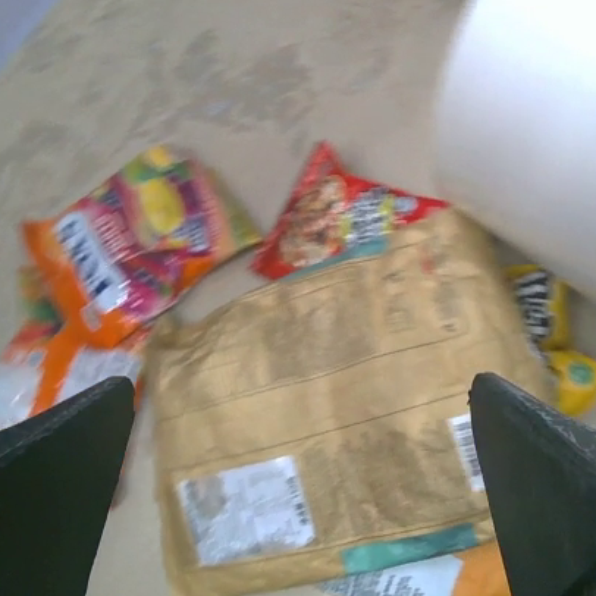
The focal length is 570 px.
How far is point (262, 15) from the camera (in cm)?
53.3
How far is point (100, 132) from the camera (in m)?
0.531
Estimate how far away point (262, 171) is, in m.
0.488
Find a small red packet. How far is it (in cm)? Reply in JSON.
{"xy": [335, 213], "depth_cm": 41.1}
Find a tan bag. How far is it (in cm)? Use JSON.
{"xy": [319, 460], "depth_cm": 37.7}
